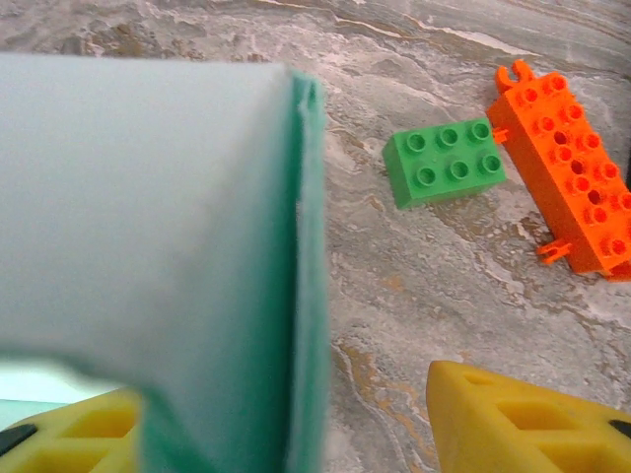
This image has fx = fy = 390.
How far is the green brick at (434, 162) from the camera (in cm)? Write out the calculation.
True span ≈ 5.1 cm
Edges: (389, 174), (497, 147)
Span in pixels = √((497 - 389)² + (174 - 147)²) = 111 px
Distance = focal length × true span / span in pixels = 390 × 5.1 / 111 = 17.9 cm
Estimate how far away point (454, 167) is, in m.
0.173
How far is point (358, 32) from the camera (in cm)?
20.4
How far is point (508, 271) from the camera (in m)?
0.188
